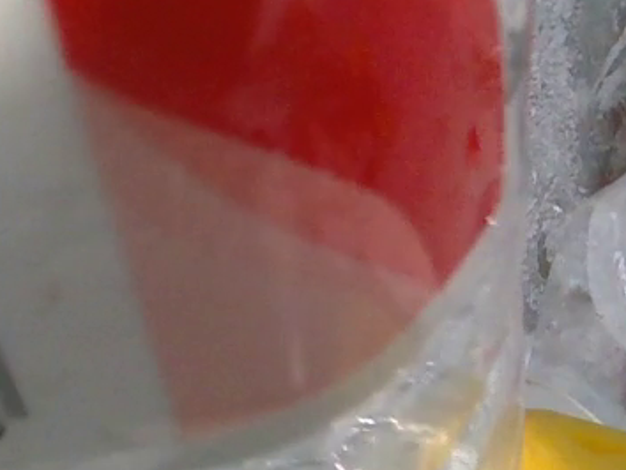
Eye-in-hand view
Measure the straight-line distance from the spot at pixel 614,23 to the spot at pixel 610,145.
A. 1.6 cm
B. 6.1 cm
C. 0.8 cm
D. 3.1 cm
D.
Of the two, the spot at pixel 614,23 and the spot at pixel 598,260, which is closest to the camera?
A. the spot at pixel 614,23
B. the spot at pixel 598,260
A.
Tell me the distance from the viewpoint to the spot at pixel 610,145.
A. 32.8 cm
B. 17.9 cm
B.
